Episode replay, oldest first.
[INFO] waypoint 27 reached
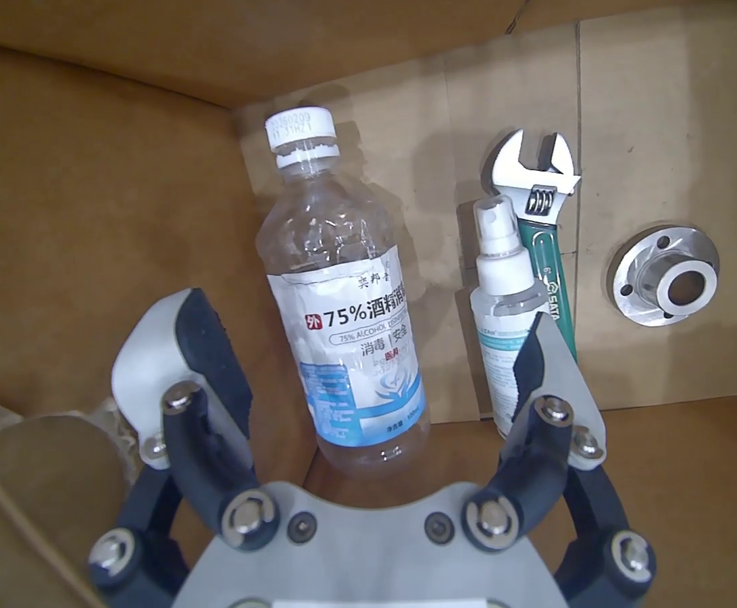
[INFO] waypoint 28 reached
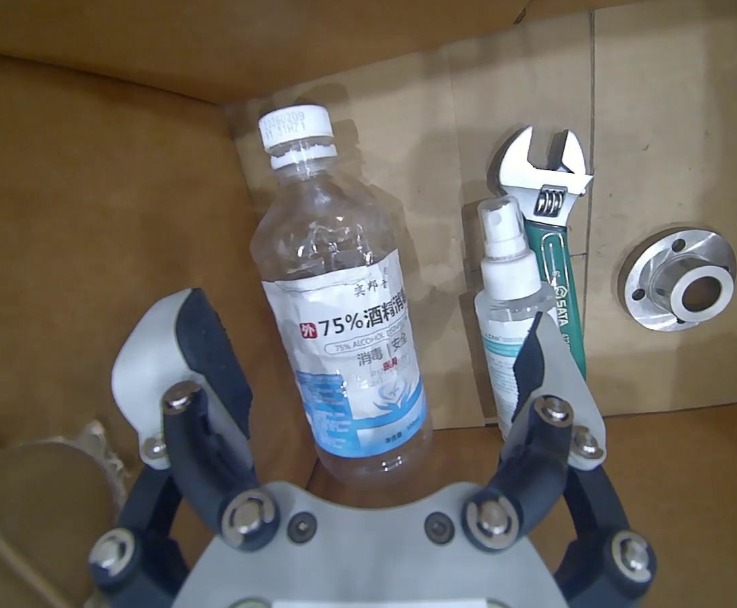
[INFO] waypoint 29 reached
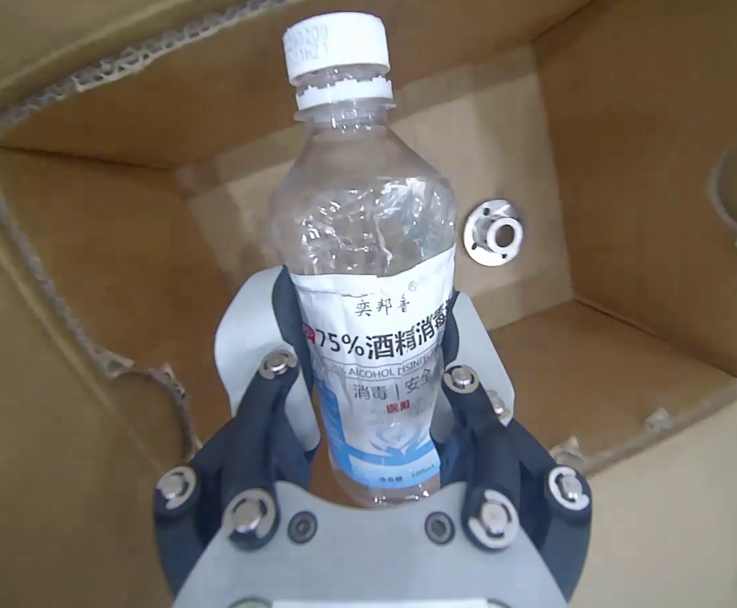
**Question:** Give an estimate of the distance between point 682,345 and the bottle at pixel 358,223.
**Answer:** 256 mm

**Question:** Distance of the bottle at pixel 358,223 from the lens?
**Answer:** 93 mm

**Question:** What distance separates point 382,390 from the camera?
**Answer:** 117 mm

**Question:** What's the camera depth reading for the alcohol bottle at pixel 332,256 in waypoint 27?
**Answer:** 136 mm

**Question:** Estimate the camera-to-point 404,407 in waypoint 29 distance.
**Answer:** 123 mm

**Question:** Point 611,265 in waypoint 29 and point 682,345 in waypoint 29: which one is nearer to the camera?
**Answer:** point 682,345 in waypoint 29

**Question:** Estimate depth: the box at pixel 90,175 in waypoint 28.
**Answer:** 106 mm

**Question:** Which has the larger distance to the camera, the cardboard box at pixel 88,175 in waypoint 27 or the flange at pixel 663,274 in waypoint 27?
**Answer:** the flange

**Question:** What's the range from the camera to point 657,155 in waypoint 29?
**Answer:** 189 mm

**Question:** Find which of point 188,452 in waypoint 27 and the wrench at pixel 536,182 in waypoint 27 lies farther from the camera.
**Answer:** the wrench at pixel 536,182 in waypoint 27

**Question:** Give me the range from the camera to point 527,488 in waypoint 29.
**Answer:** 73 mm

